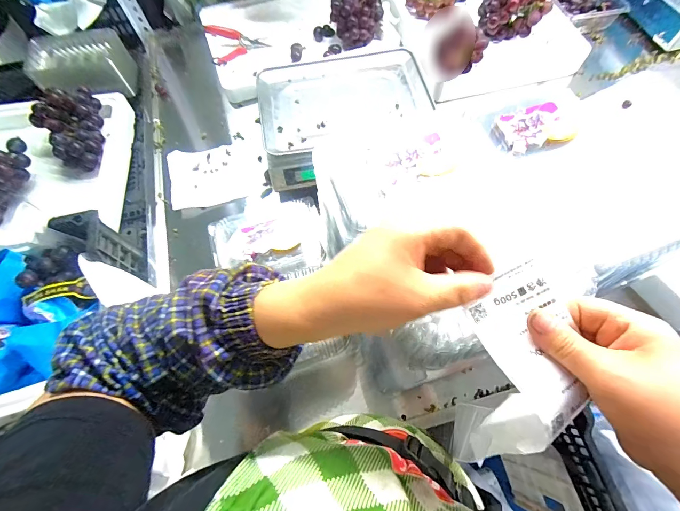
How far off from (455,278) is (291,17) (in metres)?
0.93

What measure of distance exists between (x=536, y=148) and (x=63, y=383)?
56.9 cm

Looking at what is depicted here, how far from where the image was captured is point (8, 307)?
512 mm

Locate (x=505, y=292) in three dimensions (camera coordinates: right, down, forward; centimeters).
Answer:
(11.8, 2.6, 23.6)

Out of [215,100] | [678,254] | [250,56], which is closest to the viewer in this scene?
[678,254]

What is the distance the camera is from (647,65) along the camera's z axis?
79.8cm

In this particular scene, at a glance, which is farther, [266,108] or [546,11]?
[546,11]

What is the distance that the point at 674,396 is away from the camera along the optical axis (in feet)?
0.58

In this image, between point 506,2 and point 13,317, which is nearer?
point 13,317

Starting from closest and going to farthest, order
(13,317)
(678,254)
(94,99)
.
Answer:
1. (13,317)
2. (678,254)
3. (94,99)

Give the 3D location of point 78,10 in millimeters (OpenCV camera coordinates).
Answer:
(-610, -570, 774)

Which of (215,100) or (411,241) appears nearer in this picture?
(411,241)

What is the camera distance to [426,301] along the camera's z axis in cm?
20.8

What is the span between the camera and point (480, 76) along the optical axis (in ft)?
2.88

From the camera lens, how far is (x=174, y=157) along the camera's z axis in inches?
27.99

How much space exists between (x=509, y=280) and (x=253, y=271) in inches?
7.68

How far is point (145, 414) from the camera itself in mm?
252

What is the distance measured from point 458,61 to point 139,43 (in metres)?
0.81

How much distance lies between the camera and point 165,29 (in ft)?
2.98

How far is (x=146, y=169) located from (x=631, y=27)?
121.8 centimetres

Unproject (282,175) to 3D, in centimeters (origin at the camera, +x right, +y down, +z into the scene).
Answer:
(-10.7, -14.9, 61.9)

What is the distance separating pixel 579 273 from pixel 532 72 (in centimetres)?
75.9

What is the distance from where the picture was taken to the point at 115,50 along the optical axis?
76.5 cm
